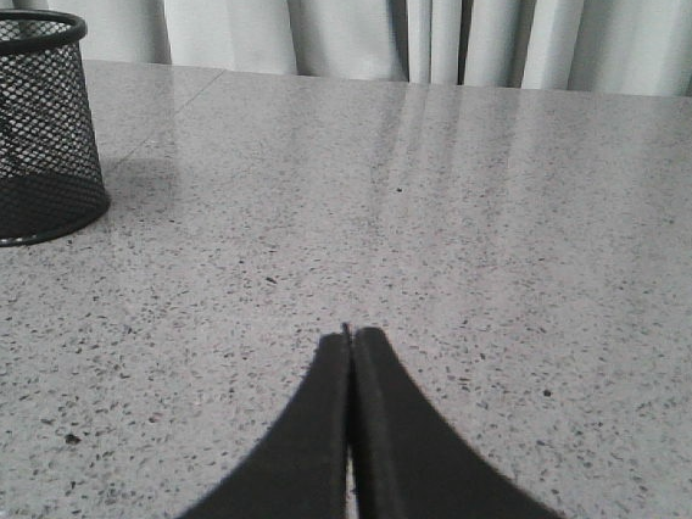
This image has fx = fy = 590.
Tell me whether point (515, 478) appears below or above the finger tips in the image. below
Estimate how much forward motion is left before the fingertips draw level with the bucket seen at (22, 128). 6.7 in
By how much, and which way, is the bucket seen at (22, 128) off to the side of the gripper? left: 5.8 in
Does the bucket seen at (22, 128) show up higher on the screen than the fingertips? yes
